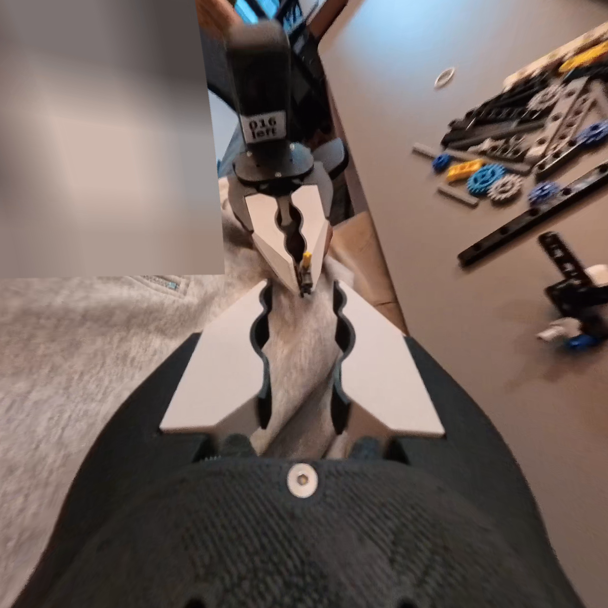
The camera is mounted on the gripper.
Prompt: what depth is the axle located at [306, 263] at
A) 32.1 cm
B) 17.4 cm
Response: B

Prompt: what depth is the point at [444, 27] at
A) 7.9 cm
B) 27.6 cm
C) 4.2 cm
D) 14.7 cm
Response: B

Prompt: what depth is the point at [228, 435] at
A) 4.5 cm
B) 6.5 cm
C) 3.2 cm
Response: B

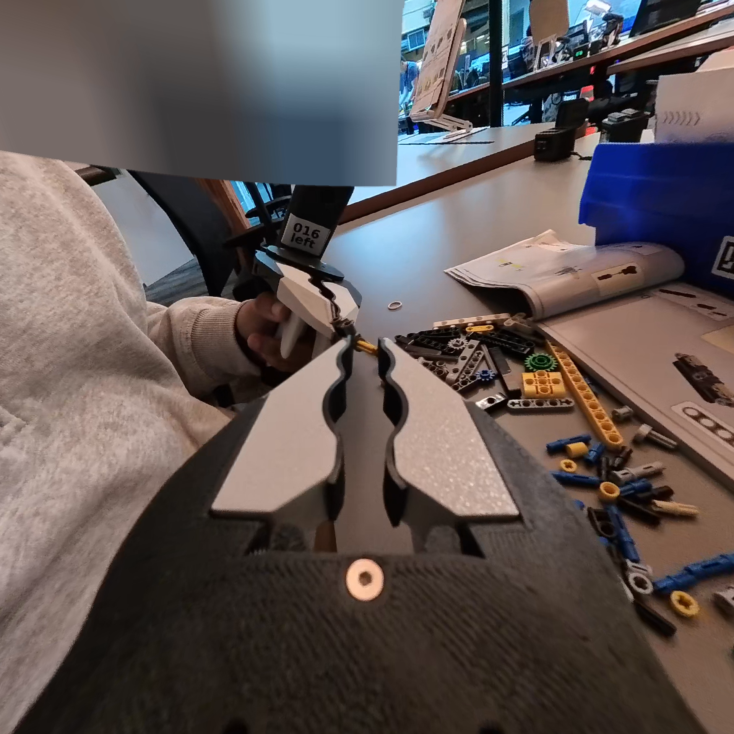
Prompt: what depth is the yellow axle located at [367, 346] at
A) 16.8 cm
B) 25.5 cm
Response: A

Prompt: what depth is the point at [425, 387] at
A) 17.7 cm
B) 55.3 cm
C) 31.2 cm
D) 10.0 cm
Response: D

Prompt: what depth is the point at [51, 195] at
A) 38.0 cm
B) 20.5 cm
Response: B

